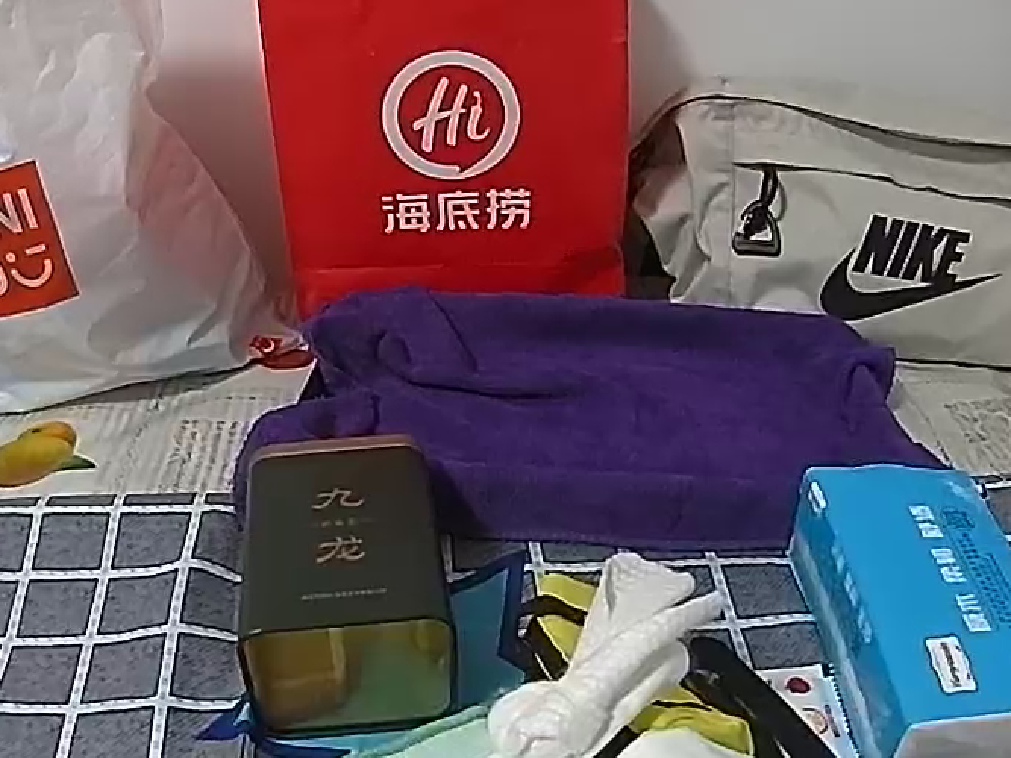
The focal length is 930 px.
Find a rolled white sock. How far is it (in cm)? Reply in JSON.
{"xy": [607, 666], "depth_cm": 28.1}
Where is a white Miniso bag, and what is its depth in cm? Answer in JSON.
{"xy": [15, 166], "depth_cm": 45.6}
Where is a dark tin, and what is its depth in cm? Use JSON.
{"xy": [341, 590], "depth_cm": 34.5}
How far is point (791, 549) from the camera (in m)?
0.44
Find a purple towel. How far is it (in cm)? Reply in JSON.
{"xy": [607, 423], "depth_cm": 52.9}
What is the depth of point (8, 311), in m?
0.51
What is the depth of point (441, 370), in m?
0.57
